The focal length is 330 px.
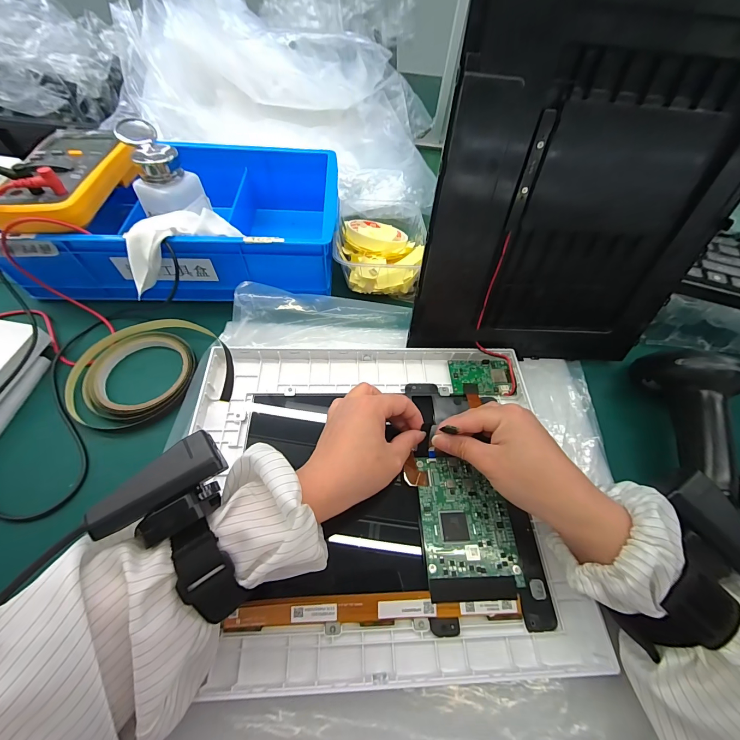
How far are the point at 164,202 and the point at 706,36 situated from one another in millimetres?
426

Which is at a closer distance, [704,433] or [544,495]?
[544,495]

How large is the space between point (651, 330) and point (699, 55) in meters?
0.273

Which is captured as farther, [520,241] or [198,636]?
[520,241]

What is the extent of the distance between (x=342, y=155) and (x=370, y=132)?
0.116 m

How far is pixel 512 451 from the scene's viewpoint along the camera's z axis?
8.72 inches

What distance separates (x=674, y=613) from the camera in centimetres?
18.2

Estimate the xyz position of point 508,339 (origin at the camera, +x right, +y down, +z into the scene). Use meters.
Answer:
(0.142, -0.032, 0.338)

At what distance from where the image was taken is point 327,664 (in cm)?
21.3

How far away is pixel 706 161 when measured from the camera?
0.238m

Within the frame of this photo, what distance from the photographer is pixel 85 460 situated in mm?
288

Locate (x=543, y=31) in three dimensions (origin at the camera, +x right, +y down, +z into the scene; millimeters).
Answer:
(99, -193, 188)

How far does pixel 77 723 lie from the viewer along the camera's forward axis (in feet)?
0.467

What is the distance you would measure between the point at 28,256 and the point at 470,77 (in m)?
0.422

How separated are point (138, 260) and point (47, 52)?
484 mm

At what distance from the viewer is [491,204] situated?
24.4cm

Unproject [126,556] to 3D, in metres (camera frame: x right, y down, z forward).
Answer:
(-0.126, 0.097, 0.171)

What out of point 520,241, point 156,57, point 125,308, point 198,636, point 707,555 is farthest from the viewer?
point 156,57

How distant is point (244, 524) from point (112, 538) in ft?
0.246

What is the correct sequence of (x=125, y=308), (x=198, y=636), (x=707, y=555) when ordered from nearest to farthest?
(x=198, y=636) < (x=707, y=555) < (x=125, y=308)

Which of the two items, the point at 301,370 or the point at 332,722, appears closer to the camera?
the point at 332,722

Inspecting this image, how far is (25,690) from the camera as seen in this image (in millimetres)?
134

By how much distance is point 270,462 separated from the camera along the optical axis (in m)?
0.198
